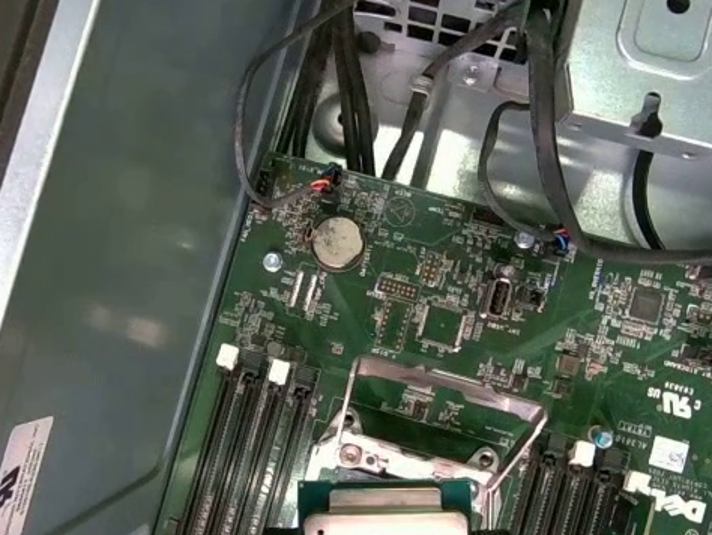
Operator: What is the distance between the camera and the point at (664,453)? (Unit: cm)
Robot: 22.6 cm.
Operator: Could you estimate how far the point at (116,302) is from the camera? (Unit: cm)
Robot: 15.6 cm.
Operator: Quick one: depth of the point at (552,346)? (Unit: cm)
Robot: 23.3 cm.
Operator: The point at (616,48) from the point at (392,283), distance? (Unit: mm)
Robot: 115 mm.
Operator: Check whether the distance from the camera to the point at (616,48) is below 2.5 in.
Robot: No.
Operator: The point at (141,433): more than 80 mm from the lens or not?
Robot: Yes.
